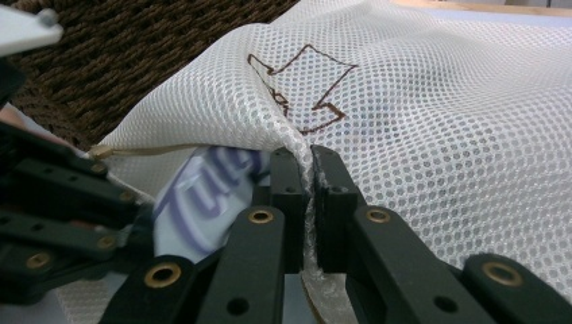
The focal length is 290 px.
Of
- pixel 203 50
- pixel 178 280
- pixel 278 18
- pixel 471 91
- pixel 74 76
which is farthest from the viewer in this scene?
pixel 278 18

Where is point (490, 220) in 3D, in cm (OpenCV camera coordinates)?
(8.4, 2.4, 12.0)

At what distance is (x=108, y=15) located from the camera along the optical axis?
20.2cm

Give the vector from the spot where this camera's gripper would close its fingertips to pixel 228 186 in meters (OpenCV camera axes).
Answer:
(-0.031, 0.003, 0.003)

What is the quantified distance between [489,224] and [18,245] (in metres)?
0.182

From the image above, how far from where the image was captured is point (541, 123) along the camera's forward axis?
0.130 meters

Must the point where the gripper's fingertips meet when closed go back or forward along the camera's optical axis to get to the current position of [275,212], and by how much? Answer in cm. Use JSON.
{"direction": "back", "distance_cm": 3.9}

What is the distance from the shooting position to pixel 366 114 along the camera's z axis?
0.153m

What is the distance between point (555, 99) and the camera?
145mm

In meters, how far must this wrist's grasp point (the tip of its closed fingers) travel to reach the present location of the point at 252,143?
0.027

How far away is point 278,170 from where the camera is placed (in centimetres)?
9.2

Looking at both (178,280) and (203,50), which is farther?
(203,50)

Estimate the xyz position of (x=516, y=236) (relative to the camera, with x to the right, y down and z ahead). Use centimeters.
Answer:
(9.5, 3.1, 12.0)

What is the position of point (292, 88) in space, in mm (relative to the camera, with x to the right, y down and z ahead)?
(4, -43, 173)

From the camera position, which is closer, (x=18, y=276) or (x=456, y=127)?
(x=18, y=276)

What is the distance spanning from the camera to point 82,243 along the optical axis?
0.381ft

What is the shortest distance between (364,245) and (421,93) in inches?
5.10

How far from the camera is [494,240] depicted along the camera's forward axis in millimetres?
119

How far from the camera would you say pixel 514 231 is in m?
0.120

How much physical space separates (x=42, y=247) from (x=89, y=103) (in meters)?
0.139

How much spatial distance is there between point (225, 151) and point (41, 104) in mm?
207

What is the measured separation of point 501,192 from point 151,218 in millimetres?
144

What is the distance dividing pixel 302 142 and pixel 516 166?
0.090m

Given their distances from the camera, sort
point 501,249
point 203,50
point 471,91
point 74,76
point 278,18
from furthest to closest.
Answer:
1. point 278,18
2. point 203,50
3. point 74,76
4. point 471,91
5. point 501,249

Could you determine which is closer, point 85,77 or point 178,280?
point 178,280

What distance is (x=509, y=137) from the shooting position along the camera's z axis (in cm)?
12.3

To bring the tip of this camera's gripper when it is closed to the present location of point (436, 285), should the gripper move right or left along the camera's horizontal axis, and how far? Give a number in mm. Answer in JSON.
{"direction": "right", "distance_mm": 19}
